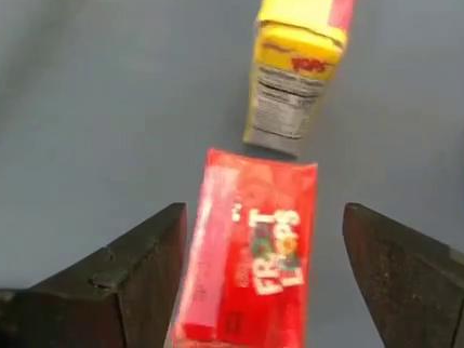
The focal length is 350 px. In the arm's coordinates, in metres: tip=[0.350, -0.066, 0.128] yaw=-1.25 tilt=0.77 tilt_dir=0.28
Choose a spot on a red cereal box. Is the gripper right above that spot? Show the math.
Red cereal box: pixel (253, 251)
Going straight down, the gripper lands at: (260, 231)
Gap right in the picture ≈ -0.003 m
Gap up in the picture ≈ -0.008 m
Picture right, in the arm's axes = (cos(yaw), sin(yaw)) = (cos(-1.25), sin(-1.25)) = (0.315, -0.949)
Picture up, in the arm's axes = (-sin(yaw), cos(yaw)) = (0.949, 0.315)
Move = gap right × picture right + gap up × picture up = -0.003 × (0.315, -0.949) + (-0.008) × (0.949, 0.315) = (-0.009, 0.000) m
New position = tip + move = (0.350, -0.066) + (-0.009, 0.000) = (0.341, -0.066) m
Length of the move = √((-0.009)² + 0.000²) = 0.009 m
Lined up (within 0.02 m)? 0.009 < 0.02, so yes
